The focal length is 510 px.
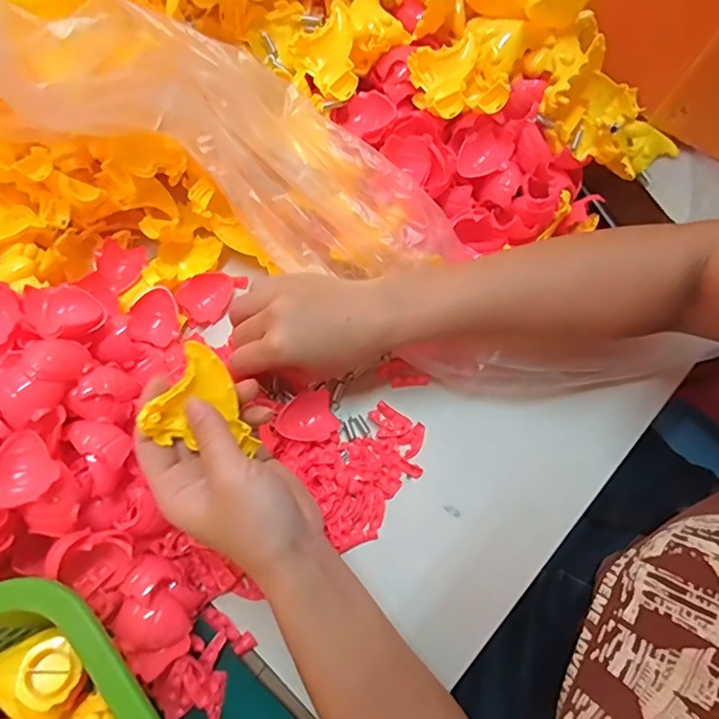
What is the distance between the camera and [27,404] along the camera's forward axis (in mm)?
305

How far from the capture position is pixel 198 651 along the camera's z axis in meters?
0.34

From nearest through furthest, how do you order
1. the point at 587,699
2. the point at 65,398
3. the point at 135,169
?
the point at 587,699 < the point at 65,398 < the point at 135,169

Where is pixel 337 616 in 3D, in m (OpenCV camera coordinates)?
(-0.012, 0.143, 0.284)

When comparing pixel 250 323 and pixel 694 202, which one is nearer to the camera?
pixel 250 323

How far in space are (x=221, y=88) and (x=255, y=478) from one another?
0.27 meters

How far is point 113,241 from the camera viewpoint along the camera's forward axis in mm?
421

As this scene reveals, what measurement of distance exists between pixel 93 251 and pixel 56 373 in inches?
5.68

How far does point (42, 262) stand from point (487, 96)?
1.164ft

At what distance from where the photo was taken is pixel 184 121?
0.37 metres

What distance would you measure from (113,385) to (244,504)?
136mm

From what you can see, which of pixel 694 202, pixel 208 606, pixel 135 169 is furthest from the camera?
pixel 694 202

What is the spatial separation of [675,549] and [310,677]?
0.709 ft

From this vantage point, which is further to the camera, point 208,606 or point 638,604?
point 208,606

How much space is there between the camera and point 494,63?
0.41 meters

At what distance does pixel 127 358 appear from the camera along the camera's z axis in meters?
0.37

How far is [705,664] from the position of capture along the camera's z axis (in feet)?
0.82

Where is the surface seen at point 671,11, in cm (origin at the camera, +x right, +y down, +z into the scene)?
(26.8, -29.9, 43.9)

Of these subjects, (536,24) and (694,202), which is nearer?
(536,24)

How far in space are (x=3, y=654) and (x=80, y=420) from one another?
0.464ft

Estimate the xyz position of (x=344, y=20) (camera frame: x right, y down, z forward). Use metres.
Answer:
(-0.012, -0.268, 0.406)

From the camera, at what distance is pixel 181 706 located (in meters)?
0.34

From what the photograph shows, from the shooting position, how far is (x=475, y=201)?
42.4 centimetres
